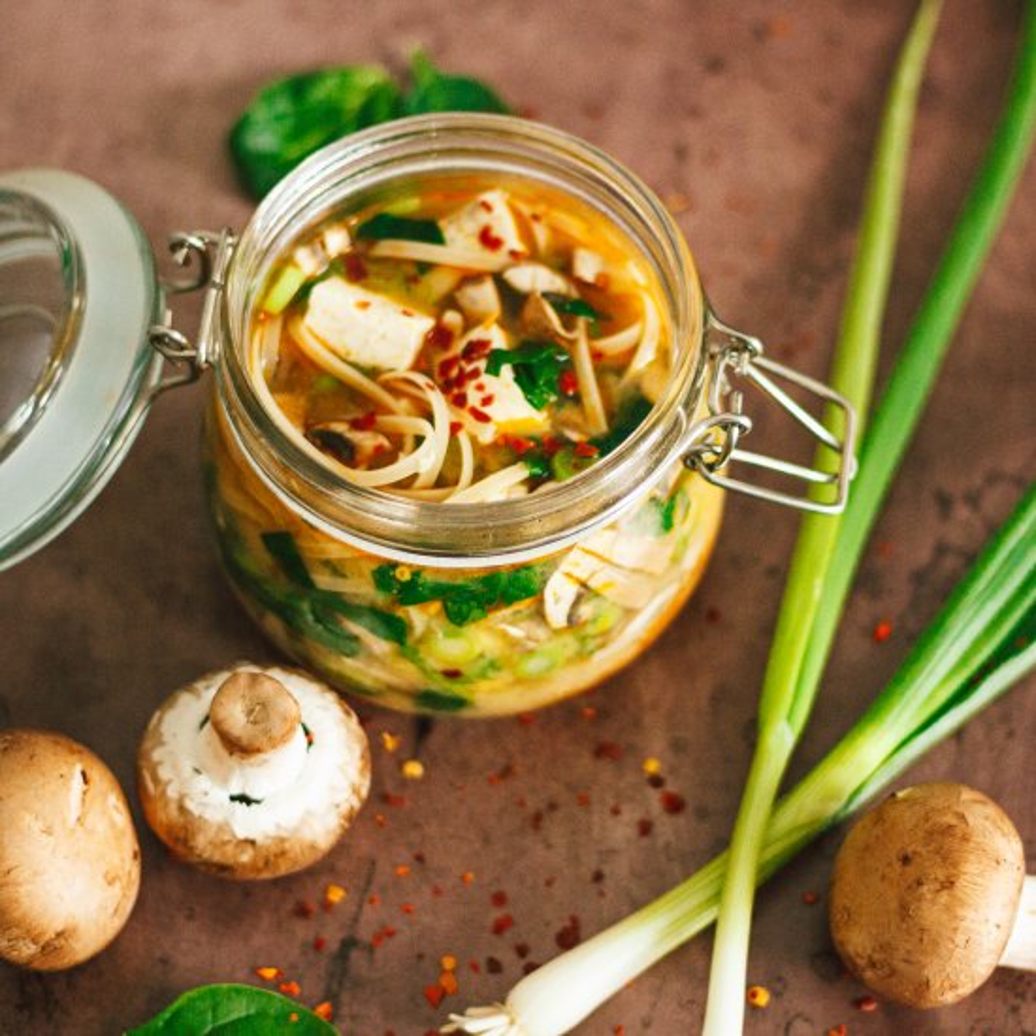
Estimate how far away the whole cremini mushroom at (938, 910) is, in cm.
57.8
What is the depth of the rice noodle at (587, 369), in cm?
57.6
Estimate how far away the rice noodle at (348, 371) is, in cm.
57.7
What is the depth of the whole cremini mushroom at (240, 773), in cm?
59.3
